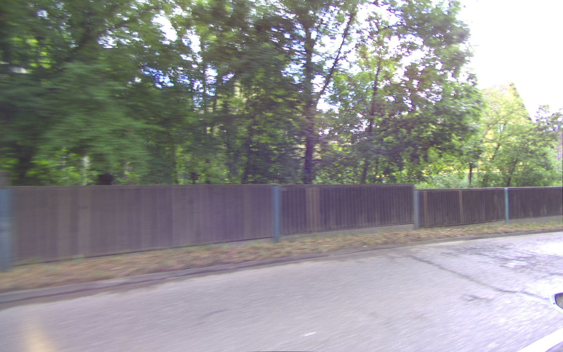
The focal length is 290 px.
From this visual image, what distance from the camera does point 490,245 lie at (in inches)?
260

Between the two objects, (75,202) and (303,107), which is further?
(303,107)

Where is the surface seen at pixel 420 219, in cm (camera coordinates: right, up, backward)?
(357, -104, -756)

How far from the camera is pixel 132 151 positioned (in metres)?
4.98

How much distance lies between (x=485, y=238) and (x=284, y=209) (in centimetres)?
545

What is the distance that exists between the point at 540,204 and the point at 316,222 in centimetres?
902

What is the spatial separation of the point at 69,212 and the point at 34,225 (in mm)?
395

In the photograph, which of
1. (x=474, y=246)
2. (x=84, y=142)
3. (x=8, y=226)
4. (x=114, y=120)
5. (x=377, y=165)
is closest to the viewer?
(x=8, y=226)

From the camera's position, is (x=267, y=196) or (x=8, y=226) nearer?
(x=8, y=226)

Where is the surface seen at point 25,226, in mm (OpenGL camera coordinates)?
(-3403, -605, -3799)

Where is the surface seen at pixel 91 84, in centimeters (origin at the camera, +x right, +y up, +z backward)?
(-321, 150, -483)

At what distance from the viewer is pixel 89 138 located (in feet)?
14.5

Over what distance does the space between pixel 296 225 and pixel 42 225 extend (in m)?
4.07

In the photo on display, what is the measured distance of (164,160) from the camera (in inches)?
261

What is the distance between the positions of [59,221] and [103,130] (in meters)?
1.42

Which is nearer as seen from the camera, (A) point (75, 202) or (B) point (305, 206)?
(A) point (75, 202)

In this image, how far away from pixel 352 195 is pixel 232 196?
2.82 metres

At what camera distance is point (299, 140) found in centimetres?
906

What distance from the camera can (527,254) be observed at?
5879 millimetres

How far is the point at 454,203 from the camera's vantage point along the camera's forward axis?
8133mm

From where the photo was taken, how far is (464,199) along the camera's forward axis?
829 centimetres

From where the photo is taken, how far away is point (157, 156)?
21.0 feet

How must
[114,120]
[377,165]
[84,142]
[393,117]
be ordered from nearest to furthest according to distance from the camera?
[114,120]
[84,142]
[393,117]
[377,165]
